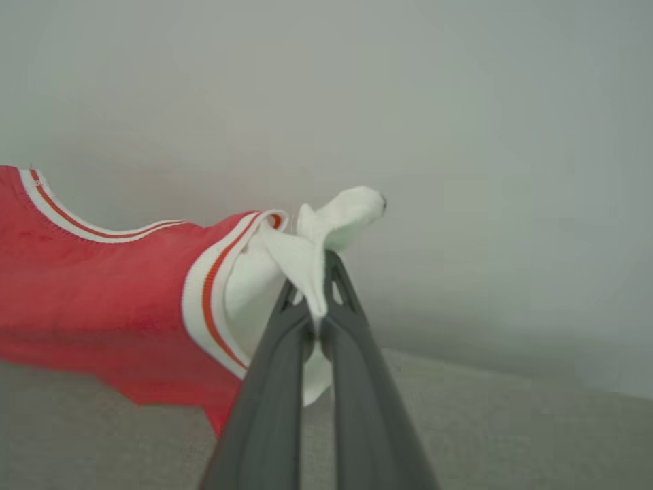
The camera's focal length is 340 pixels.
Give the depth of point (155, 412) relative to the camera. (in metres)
0.222 m
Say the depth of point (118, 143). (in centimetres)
33.5 cm
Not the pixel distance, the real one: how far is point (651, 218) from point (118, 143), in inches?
20.7 in
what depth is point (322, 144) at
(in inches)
12.0 in
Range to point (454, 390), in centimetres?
26.0 cm
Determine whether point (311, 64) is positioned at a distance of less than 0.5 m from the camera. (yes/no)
yes
